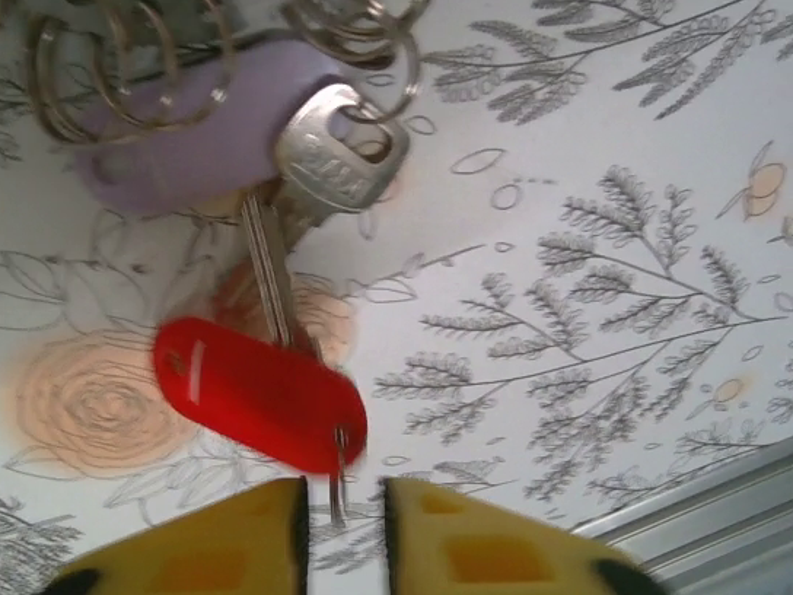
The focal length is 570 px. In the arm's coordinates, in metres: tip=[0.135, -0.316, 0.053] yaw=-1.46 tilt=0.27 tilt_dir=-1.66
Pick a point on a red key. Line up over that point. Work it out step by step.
Red key: at (258, 390)
Going straight down, the gripper lands at: (336, 474)
Gap right in the image ≈ -0.011 m
Gap up in the image ≈ 0.012 m
Image right, in the arm's axes = (cos(yaw), sin(yaw)) = (cos(-1.46), sin(-1.46)) = (0.111, -0.994)
Image up, in the arm's axes = (-sin(yaw), cos(yaw)) = (0.994, 0.111)
Move = gap right × image right + gap up × image up = -0.011 × (0.111, -0.994) + 0.012 × (0.994, 0.111) = (0.011, 0.012) m
Target = tip + move = (0.135, -0.316) + (0.011, 0.012) = (0.146, -0.304) m
Distance to move = √(0.011² + 0.012²) = 0.016 m
Lined up before the move (within 0.02 m)? 0.016 < 0.02, so yes
